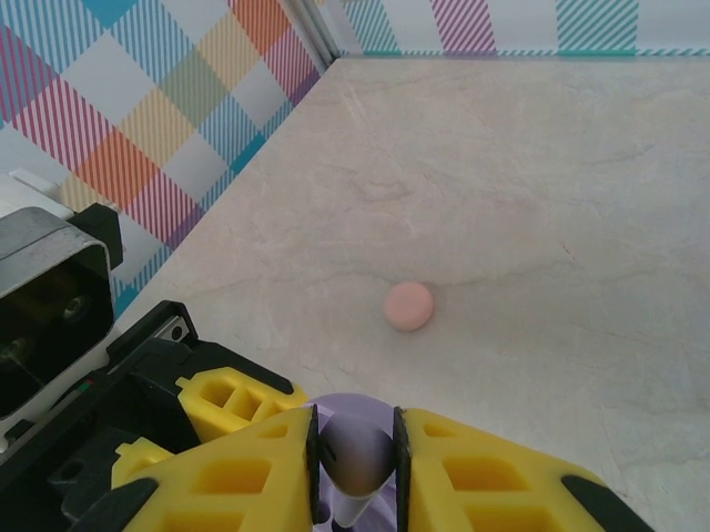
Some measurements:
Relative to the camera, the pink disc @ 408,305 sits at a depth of 41.7 cm.
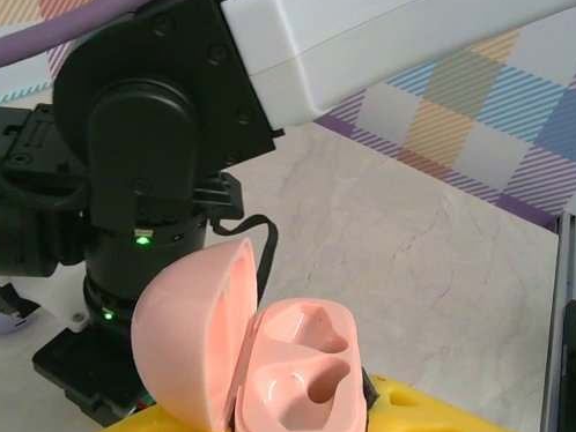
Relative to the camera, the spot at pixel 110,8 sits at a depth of 13.7 cm.
